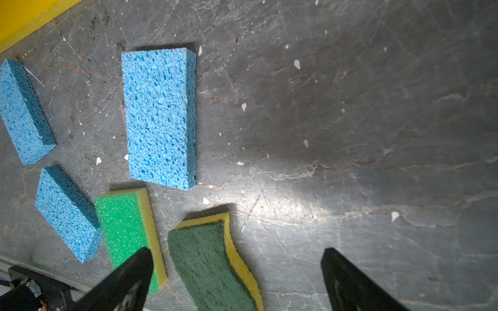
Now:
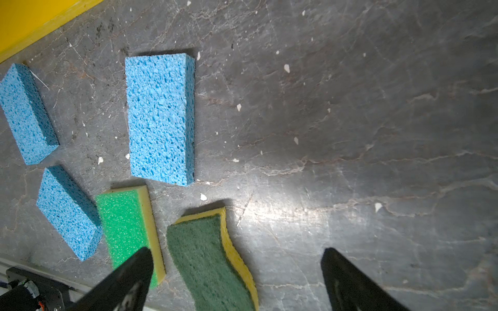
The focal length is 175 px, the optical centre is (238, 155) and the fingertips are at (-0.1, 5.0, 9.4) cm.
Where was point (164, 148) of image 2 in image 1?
[164, 150]
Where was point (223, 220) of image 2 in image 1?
[227, 226]
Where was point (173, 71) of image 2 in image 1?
[173, 68]
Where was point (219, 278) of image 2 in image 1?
[222, 286]
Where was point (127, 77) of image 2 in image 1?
[124, 74]
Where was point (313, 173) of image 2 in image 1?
[324, 179]
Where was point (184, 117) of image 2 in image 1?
[185, 117]
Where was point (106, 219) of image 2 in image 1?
[106, 222]
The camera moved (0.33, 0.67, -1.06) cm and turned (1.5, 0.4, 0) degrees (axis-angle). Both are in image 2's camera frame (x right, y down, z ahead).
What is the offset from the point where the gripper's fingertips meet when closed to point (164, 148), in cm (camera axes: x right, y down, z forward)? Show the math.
In image 1: (164, 150)
Lens distortion: small
Without the rotation = (164, 150) rotated by (-1.5, -0.4, 0) degrees = (163, 155)
Parallax in y = 155 - 148 = 7 px, too small to triangulate
Estimated depth ≈ 18.2 cm
Right of the camera = (x - centre x) × depth / focal length = (164 - 238) × 18.2 / 175 = -7.7 cm
Down from the camera = (y - centre y) × depth / focal length = (148 - 155) × 18.2 / 175 = -0.7 cm
Offset = (right, down, depth) - fingertips = (-7.7, -0.7, 18.2) - (-0.1, 5.0, 9.4) = (-7.6, -5.7, 8.8) cm
Is that point where the fingertips would close? no
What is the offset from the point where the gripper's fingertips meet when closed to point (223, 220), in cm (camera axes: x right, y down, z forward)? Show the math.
In image 1: (227, 226)
Lens distortion: small
Without the rotation = (227, 226) rotated by (-1.5, -0.4, 0) degrees = (226, 231)
Parallax in y = 231 - 220 = 11 px
Pixels from centre = 231 - 155 = 76 px
Depth = (focal length × move down - pixels from centre × move ahead) / parallax = (175 × 0.67 - 76 × (-1.06)) / 11 = (117.25 - (-80.56)) / 11 = 197.81 / 11 = 18.0 cm
Right of the camera ≈ -1.5 cm
Down from the camera ≈ 6.3 cm
Offset = (right, down, depth) - fingertips = (-1.5, 6.3, 18.0) - (-0.1, 5.0, 9.4) = (-1.4, 1.3, 8.6) cm
Is that point where the fingertips would close? no
